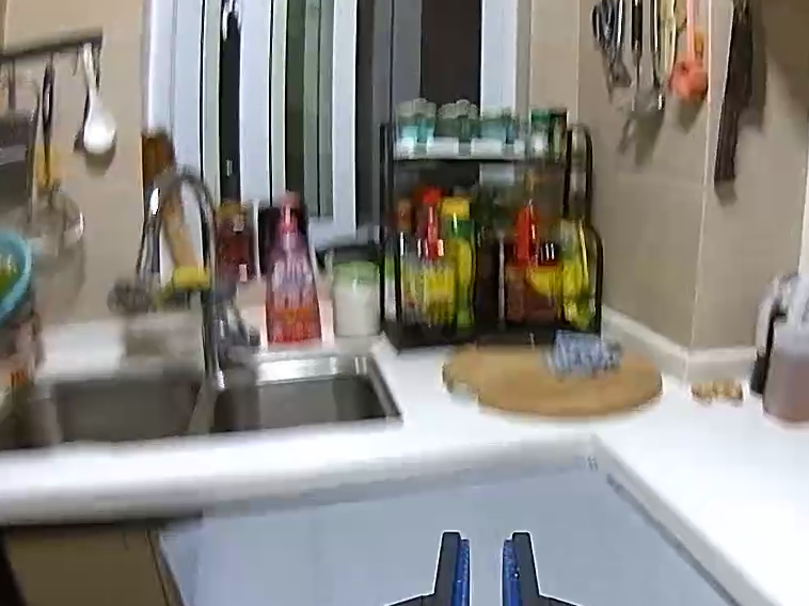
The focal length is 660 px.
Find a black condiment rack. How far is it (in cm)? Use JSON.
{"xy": [488, 269], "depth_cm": 122.4}
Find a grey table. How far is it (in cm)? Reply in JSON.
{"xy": [380, 577], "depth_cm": 63.1}
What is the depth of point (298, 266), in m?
1.161
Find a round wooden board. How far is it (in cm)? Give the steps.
Location: (551, 382)
Opposite edges: (444, 379), (660, 387)
Span in the image = sqrt((660 - 444)**2 + (387 - 379)**2) = 216 px
Real span ~ 33.4 cm
Distance = focal length * real span / span in the image = 660 * 33.4 / 216 = 102.1 cm
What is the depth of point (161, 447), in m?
0.780
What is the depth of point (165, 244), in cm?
113.5
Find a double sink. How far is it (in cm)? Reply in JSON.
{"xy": [209, 401], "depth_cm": 99.9}
